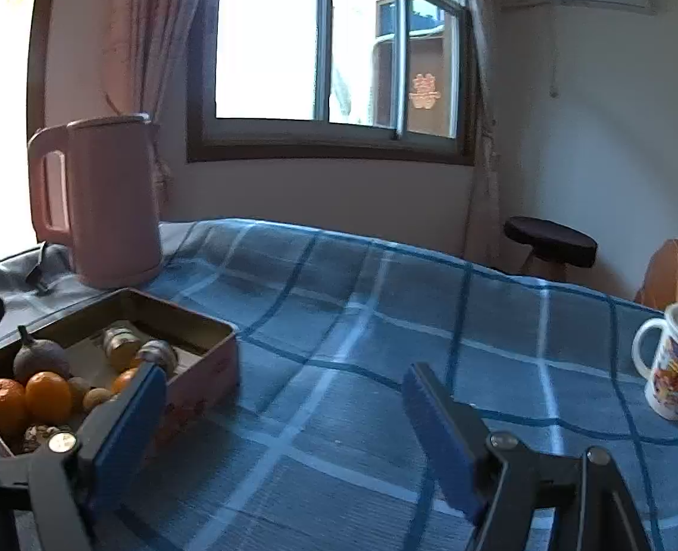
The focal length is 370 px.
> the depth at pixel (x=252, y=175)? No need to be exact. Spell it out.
one hundred thirty-one centimetres
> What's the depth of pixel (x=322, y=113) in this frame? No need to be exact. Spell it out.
one hundred fifty centimetres
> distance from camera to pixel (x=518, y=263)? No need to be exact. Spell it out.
two hundred thirty-two centimetres
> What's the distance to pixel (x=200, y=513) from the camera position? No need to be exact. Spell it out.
seventeen centimetres
